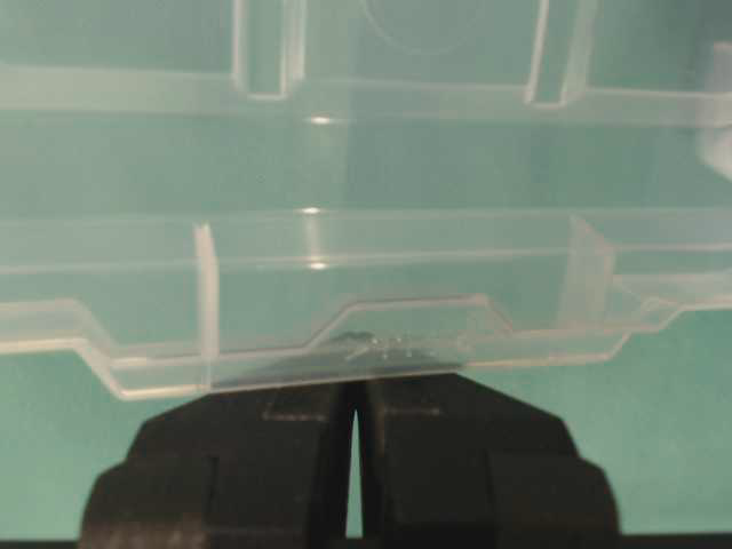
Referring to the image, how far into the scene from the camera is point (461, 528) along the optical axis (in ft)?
0.24
